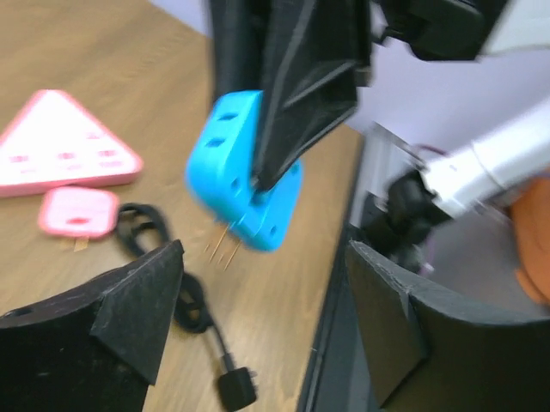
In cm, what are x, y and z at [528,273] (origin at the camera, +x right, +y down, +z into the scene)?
(50.2, 12.5, 66.6)

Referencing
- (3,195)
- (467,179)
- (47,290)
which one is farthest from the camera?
(467,179)

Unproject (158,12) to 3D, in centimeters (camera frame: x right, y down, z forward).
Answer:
(-22.7, -37.8, 63.4)

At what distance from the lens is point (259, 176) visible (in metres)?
0.134

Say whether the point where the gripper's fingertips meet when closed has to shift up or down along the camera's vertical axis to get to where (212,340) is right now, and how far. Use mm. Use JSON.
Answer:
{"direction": "down", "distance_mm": 125}

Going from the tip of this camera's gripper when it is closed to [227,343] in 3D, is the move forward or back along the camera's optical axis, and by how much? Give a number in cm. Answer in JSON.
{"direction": "forward", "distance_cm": 21.9}

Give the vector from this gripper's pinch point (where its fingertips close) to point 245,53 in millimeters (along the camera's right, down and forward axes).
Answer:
(-9, -87, 2)

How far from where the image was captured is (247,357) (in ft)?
1.216

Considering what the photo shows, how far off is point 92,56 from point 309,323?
19.76 inches

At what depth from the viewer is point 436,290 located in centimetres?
8.9

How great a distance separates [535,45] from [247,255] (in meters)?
0.350

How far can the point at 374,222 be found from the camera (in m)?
0.523

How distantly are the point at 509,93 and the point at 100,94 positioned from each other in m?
0.705

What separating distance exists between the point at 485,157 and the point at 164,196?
0.393 meters

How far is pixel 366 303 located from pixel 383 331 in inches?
0.72

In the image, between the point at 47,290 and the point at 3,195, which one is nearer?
the point at 47,290

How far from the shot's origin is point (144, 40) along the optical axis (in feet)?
1.885

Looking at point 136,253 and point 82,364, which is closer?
point 82,364

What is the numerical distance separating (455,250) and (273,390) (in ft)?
1.507

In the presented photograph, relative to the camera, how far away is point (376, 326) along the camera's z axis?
0.107 m

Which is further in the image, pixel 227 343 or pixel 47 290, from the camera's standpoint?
pixel 227 343

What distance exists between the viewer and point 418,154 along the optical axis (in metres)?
0.764

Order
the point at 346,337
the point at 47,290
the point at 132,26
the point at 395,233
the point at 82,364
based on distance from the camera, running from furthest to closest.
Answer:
the point at 132,26, the point at 395,233, the point at 346,337, the point at 47,290, the point at 82,364

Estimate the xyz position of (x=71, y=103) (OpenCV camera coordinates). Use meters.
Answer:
(-0.239, -0.125, 0.387)

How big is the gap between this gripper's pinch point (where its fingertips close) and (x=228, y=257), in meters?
0.285

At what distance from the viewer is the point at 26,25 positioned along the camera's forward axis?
0.479 meters

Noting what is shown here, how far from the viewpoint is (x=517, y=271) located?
694 millimetres
